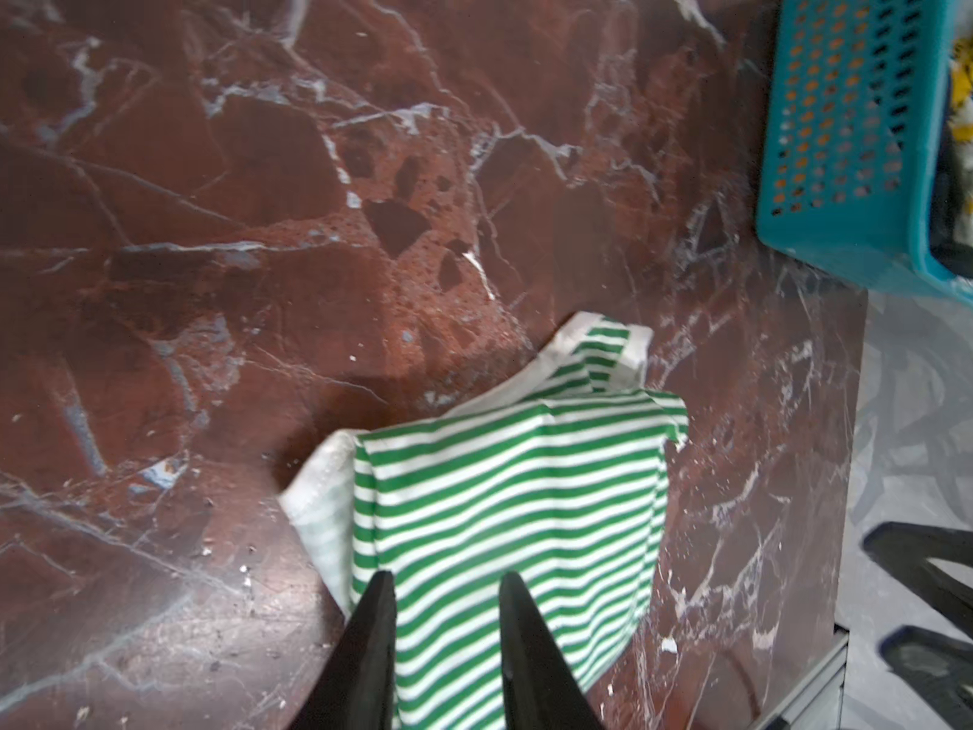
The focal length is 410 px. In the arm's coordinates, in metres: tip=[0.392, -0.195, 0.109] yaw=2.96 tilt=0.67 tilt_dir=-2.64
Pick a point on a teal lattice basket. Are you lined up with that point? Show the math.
Teal lattice basket: at (863, 54)
Where the gripper would land if lowered vertically: (341, 488)
Offset right in the image ≈ 0.342 m
Offset up in the image ≈ 0.233 m
Image right, in the arm's axes = (cos(yaw), sin(yaw)) = (cos(2.96), sin(2.96)) = (-0.984, 0.181)
Image up, in the arm's axes = (-sin(yaw), cos(yaw)) = (-0.181, -0.984)
Move = offset right · image right + offset up · image up = 0.342 · (-0.984, 0.181) + 0.233 · (-0.181, -0.984) = (-0.379, -0.167) m
New position = tip + move = (0.392, -0.195) + (-0.379, -0.167) = (0.013, -0.362) m
Distance to move = √((-0.379)² + (-0.167)²) = 0.414 m
Lined up (within 0.02 m)? 0.414 ≥ 0.02, so no
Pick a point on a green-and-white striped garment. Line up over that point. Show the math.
Green-and-white striped garment: at (530, 488)
Where the gripper would land if lowered vertically: (341, 488)
Offset right in the image ≈ 0.081 m
Offset up in the image ≈ -0.009 m
Image right, in the arm's axes = (cos(yaw), sin(yaw)) = (cos(2.96), sin(2.96)) = (-0.984, 0.181)
Image up, in the arm's axes = (-sin(yaw), cos(yaw)) = (-0.181, -0.984)
Move = offset right · image right + offset up · image up = 0.081 · (-0.984, 0.181) + (-0.009) · (-0.181, -0.984) = (-0.078, 0.024) m
New position = tip + move = (0.392, -0.195) + (-0.078, 0.024) = (0.314, -0.171) m
Distance to move = √((-0.078)² + 0.024²) = 0.082 m
Lined up already (within 0.02 m)? 0.082 ≥ 0.02, so no
